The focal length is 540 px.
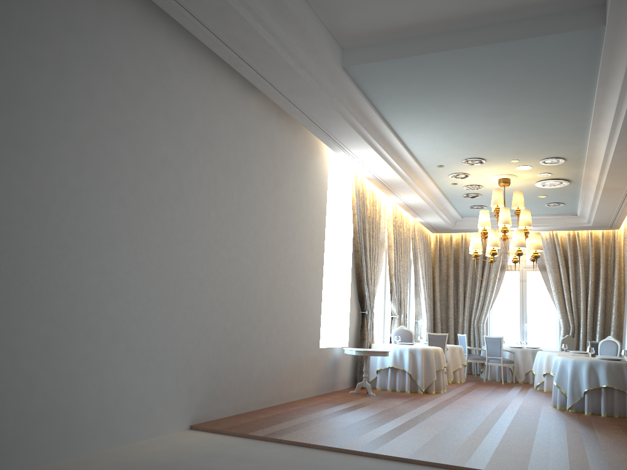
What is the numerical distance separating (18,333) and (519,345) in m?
12.7

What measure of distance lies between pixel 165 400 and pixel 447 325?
11.6 m

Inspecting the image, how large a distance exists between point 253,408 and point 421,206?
7384 mm

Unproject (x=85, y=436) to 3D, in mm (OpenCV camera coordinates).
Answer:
(-1911, 1690, 4549)

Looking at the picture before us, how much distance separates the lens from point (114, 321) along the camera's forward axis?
4.87 meters

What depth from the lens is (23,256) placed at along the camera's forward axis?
13.3ft

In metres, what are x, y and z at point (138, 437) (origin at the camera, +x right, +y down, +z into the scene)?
(-1.65, 1.91, 5.12)

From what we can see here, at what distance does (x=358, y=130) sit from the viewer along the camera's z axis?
8272mm

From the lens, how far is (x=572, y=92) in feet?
23.4

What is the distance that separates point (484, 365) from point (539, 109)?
26.9 ft

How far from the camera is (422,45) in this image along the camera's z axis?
251 inches

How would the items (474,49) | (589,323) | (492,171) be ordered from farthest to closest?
(589,323) > (492,171) > (474,49)

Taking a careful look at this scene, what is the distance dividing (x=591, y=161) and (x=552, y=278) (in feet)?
19.4

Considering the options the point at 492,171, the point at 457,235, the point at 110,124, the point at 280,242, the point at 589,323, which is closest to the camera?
the point at 110,124

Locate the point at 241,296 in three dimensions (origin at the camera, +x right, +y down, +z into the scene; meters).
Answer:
(-0.91, 0.78, 6.84)

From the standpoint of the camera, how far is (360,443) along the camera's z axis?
5374 mm

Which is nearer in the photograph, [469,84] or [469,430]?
[469,430]

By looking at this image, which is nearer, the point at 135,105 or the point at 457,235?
the point at 135,105

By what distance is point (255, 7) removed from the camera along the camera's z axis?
5291mm

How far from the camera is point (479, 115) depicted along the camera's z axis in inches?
316

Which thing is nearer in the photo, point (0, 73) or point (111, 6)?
point (0, 73)

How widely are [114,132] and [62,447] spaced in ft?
8.86

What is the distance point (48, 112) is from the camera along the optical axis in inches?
168
